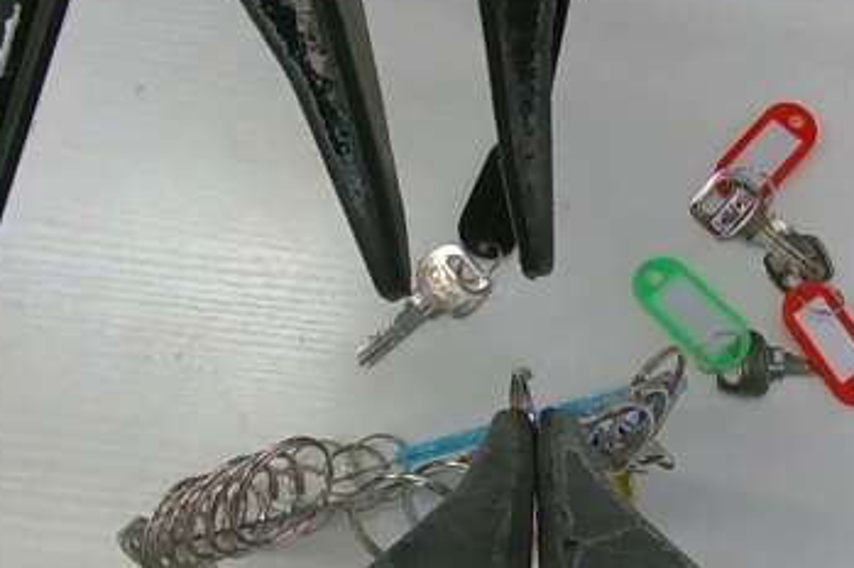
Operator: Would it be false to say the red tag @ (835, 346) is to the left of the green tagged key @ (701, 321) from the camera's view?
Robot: yes
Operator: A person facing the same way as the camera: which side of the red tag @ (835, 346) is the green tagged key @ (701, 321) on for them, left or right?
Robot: left
